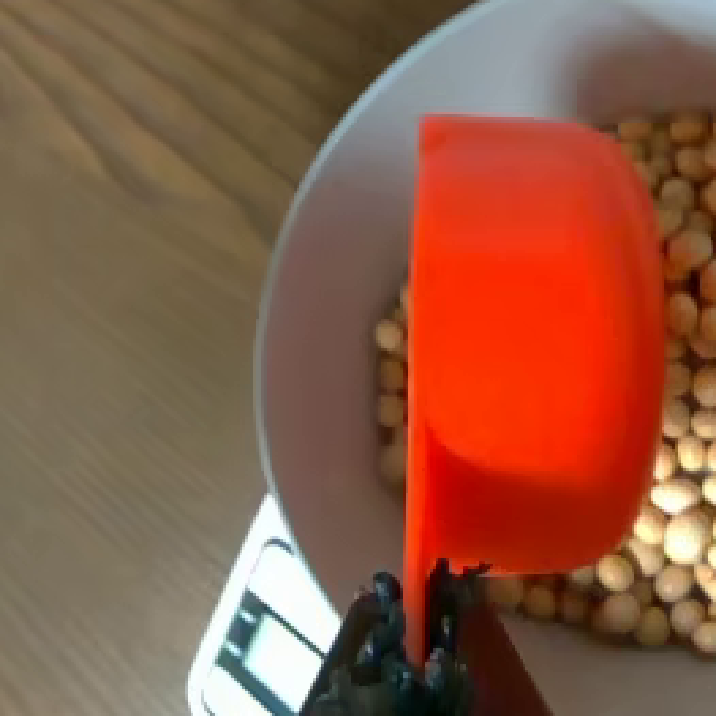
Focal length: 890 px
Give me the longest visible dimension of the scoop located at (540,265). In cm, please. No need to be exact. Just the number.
5
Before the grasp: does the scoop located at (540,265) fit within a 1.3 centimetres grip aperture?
no
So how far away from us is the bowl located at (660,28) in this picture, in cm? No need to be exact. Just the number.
14
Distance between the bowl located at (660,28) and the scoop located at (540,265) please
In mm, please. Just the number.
67
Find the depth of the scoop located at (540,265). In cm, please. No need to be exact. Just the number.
9
